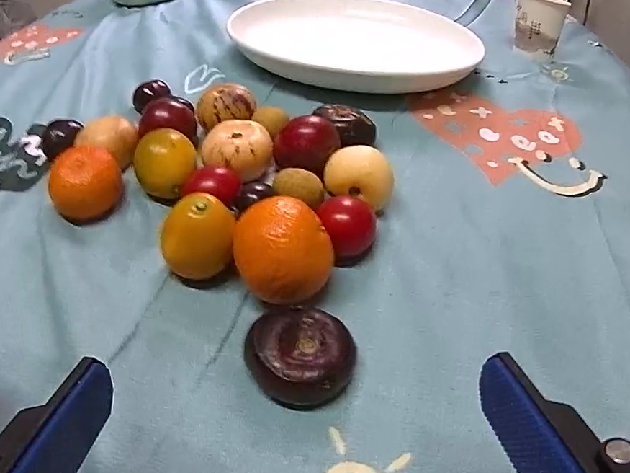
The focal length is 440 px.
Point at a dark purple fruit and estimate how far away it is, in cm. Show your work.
Pixel: (297, 352)
Edges: (245, 358), (355, 358)
Apparent size = 355 - 245 = 110 px
True size ≈ 4.2 cm
Distance from the camera = focal length · true size / apparent size = 440 · 4.2 / 110 = 16.8 cm
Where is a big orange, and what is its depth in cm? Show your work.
Pixel: (281, 247)
Edges: (255, 203), (308, 298)
Apparent size = √((308 - 255)² + (298 - 203)²) = 109 px
True size ≈ 4.6 cm
Distance from the camera = focal length · true size / apparent size = 440 · 4.6 / 109 = 18.6 cm
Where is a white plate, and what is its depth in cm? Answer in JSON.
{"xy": [338, 42], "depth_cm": 44.1}
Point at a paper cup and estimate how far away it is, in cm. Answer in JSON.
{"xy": [541, 16], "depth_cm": 41.3}
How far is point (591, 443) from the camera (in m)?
0.07
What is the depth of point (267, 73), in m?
0.38
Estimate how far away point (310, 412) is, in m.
0.16
